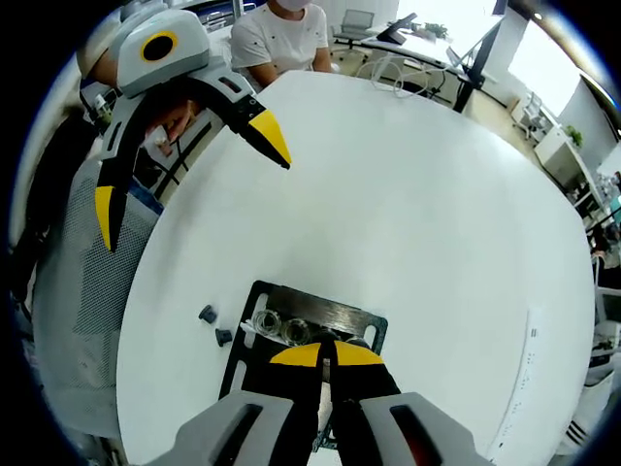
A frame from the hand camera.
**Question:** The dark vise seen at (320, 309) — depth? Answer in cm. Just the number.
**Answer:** 15.0

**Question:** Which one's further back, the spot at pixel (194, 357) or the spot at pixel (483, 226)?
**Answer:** spot at pixel (483, 226)

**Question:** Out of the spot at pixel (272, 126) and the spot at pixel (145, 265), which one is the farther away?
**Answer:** spot at pixel (145, 265)

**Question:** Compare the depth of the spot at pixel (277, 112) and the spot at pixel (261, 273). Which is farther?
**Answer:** spot at pixel (277, 112)

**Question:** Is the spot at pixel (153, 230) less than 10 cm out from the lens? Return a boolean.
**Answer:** False

